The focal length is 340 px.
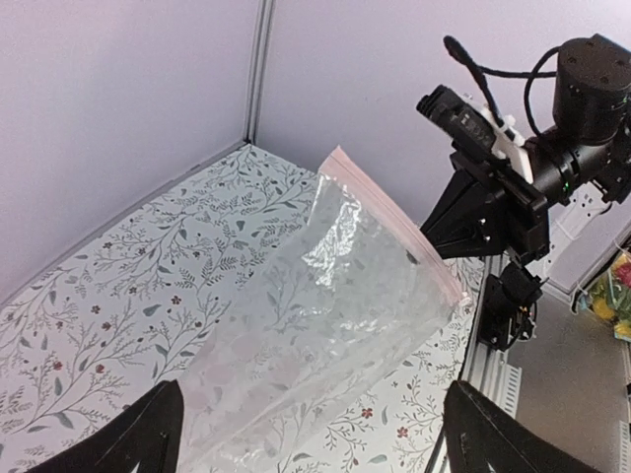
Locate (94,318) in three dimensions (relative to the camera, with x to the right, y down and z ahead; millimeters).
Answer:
(-354, 141, 456)

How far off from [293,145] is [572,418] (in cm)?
95.7

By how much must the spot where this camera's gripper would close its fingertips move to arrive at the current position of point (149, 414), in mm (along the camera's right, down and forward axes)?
(-43, -4, -21)

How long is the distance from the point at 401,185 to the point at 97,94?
70.4cm

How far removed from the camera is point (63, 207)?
1.649ft

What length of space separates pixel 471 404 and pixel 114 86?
652 mm

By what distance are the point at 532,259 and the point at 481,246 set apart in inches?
1.74

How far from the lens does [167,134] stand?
67.5cm

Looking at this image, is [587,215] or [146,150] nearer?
[587,215]

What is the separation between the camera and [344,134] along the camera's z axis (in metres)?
0.826

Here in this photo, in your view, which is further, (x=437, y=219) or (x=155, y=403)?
(x=437, y=219)

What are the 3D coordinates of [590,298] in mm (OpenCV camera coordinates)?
(734, 174, 667)

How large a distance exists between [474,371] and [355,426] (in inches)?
9.80

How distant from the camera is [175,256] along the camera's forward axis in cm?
58.5

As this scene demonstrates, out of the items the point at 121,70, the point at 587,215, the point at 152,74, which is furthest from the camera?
the point at 152,74

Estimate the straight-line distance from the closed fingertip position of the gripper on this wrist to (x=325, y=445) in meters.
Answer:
0.388

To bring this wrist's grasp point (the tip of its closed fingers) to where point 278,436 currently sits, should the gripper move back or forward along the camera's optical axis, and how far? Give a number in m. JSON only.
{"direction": "forward", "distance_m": 0.303}

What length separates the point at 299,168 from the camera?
34.16 inches

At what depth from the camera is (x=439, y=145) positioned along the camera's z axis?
2.350ft

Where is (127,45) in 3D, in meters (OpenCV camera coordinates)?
(-0.326, -0.329, 0.471)

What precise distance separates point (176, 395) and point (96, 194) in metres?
0.620

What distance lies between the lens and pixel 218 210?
69.6 cm

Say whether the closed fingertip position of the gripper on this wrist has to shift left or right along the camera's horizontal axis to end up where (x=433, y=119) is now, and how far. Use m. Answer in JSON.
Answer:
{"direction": "right", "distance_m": 0.073}

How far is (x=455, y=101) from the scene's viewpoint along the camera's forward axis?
0.595ft

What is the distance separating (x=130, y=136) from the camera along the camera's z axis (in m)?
0.585

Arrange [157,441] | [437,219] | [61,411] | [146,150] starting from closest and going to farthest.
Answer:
[157,441], [437,219], [61,411], [146,150]
